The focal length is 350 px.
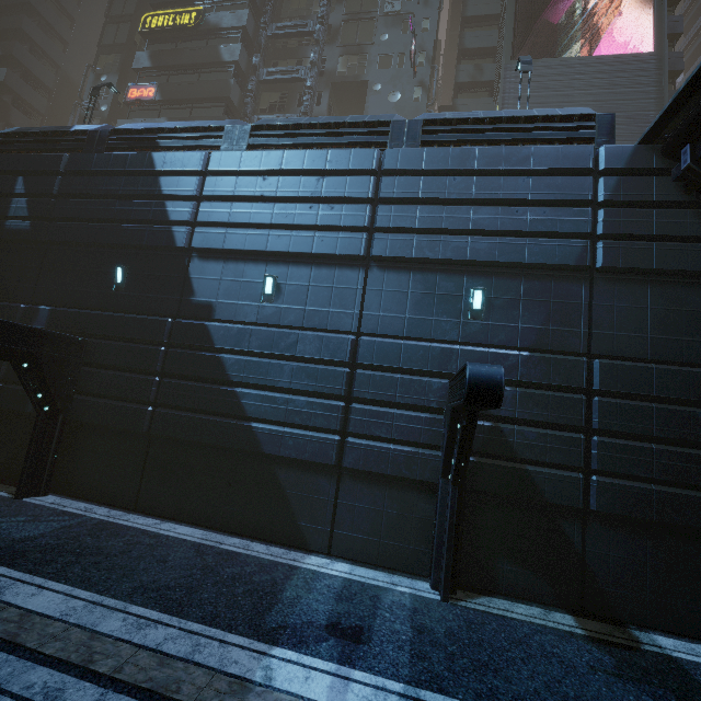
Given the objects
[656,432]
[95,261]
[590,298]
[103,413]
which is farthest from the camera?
[95,261]

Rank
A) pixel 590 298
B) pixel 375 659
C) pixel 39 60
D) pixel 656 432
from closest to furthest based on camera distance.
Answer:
pixel 375 659
pixel 656 432
pixel 590 298
pixel 39 60

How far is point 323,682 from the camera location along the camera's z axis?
16.6 ft

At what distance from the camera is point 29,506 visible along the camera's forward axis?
980cm

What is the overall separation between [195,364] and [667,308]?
12897mm

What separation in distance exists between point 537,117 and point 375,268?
22.2 feet

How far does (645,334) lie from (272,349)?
32.2ft

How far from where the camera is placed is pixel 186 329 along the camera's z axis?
36.0ft

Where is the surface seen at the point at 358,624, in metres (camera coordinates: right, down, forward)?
(0.15, 5.09, 6.50)

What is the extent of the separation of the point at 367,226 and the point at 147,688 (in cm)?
1052

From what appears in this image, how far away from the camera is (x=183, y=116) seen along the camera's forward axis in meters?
25.6

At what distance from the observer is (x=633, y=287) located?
901 cm

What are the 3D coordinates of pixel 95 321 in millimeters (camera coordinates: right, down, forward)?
(-8463, -965, 11648)

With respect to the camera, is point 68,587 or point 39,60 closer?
point 68,587

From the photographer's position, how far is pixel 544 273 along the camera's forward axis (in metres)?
9.48

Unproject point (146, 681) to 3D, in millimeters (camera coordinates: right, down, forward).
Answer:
(-2702, 4383, 4637)

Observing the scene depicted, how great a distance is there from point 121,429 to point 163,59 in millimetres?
29934

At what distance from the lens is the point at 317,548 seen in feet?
30.5

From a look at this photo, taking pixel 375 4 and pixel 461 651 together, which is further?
pixel 375 4

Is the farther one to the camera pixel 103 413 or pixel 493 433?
pixel 103 413

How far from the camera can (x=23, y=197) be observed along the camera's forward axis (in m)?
13.6

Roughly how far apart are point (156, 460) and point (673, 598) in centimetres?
1347

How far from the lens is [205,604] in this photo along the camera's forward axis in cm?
650
